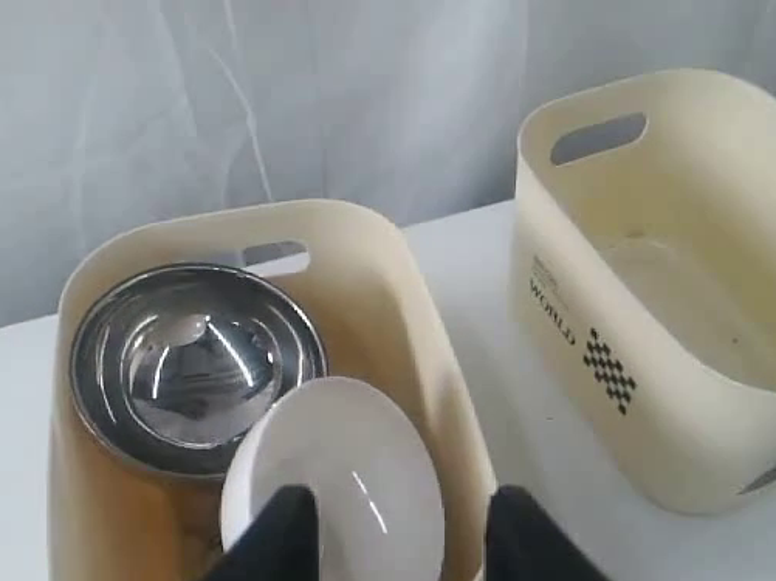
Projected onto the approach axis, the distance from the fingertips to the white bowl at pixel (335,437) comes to 7.8 inches.
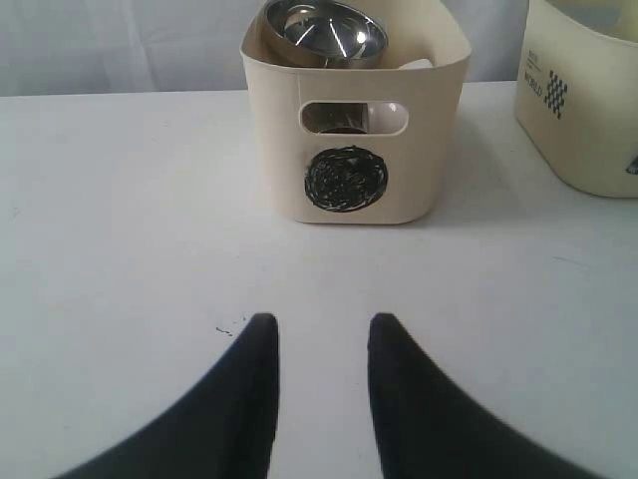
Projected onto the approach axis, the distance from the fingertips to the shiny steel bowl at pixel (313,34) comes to 16.3 inches.
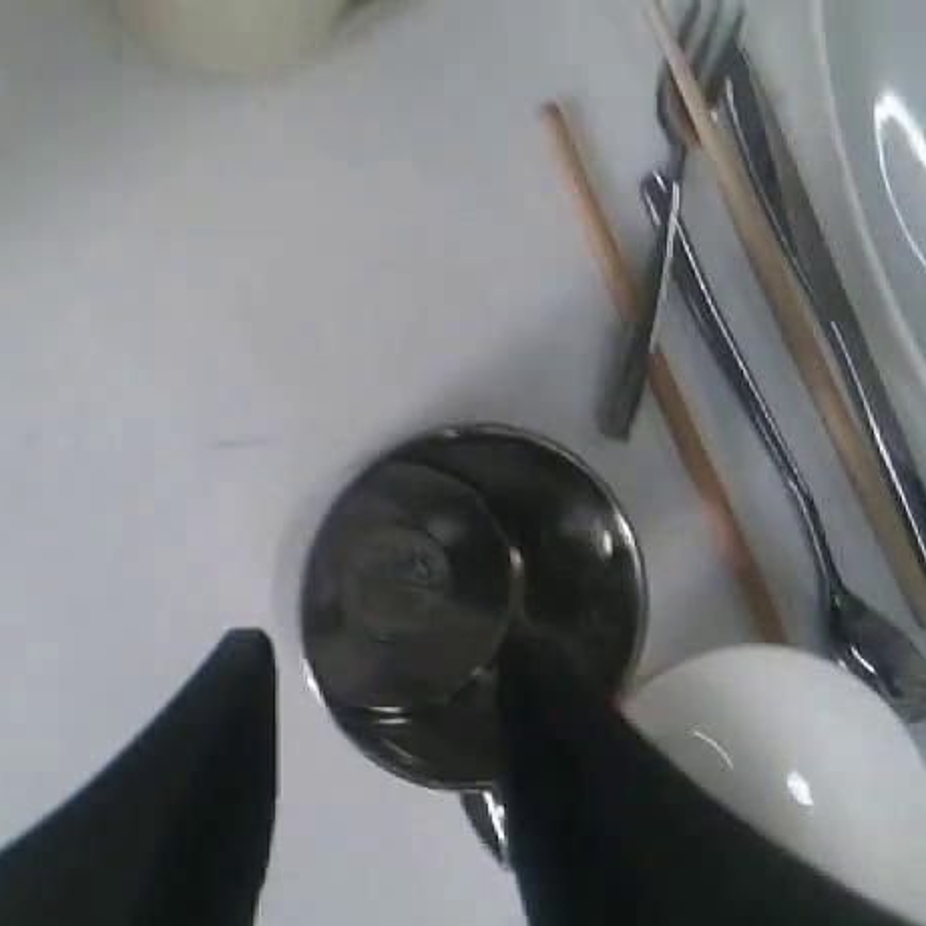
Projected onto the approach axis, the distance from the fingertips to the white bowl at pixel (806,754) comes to 5.3 inches.
